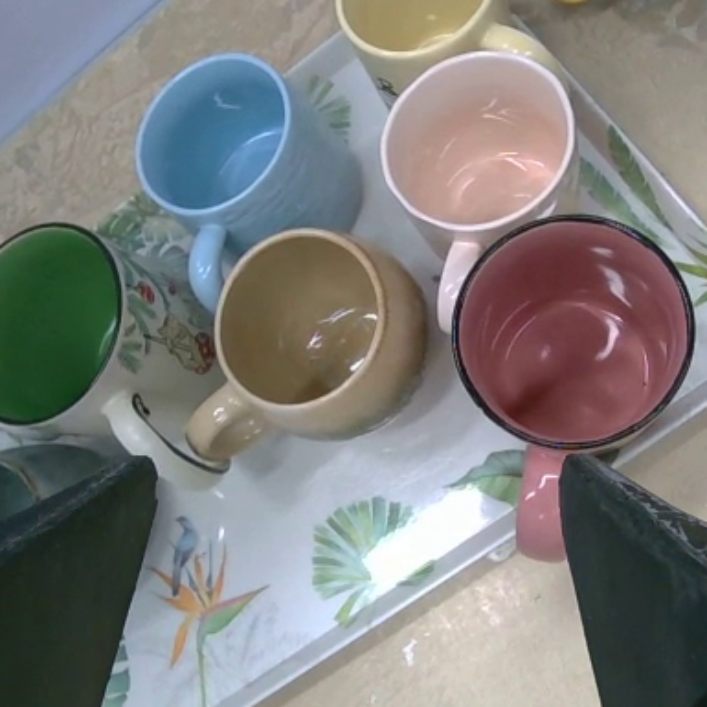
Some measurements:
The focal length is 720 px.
Compared with the jaws, the leaf-patterned tray at x=318, y=538 is off to the left.
The distance from the camera to the leaf-patterned tray at x=318, y=538 is 39.5 centimeters.
